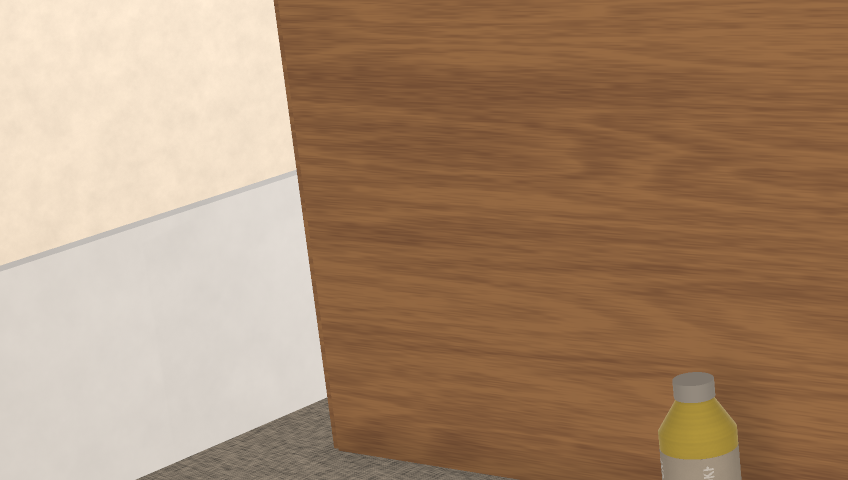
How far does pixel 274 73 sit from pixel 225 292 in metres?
2.752

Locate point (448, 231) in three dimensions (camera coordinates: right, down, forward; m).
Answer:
(0.020, -0.007, 1.659)

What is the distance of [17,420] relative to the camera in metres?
2.016

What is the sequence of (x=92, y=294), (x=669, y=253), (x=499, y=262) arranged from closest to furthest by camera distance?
(x=669, y=253) < (x=499, y=262) < (x=92, y=294)

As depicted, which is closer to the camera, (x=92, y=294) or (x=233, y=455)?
(x=233, y=455)

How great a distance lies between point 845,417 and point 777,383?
0.185ft

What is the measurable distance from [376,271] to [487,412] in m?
0.149

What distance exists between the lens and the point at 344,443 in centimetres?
179.4

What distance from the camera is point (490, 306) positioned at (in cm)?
165.5

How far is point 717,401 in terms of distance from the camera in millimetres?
1500

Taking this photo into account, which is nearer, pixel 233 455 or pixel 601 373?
pixel 601 373

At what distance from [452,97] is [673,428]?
1.050ft

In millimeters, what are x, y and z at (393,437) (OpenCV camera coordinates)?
(-26, 168, 1758)

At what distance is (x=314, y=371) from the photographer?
7.513 feet

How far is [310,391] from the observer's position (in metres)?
2.289

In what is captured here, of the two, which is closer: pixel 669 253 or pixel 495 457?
pixel 669 253

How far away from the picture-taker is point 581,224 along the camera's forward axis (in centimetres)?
157.9

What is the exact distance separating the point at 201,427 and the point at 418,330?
0.542 meters

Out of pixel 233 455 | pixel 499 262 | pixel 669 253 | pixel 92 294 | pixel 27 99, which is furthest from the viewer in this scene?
pixel 27 99

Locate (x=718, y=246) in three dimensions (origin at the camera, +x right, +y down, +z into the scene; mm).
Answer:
(215, 5, 1511)

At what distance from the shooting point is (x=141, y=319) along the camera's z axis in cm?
211.1

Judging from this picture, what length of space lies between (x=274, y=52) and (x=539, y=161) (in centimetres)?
335.5

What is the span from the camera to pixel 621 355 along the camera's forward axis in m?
1.591
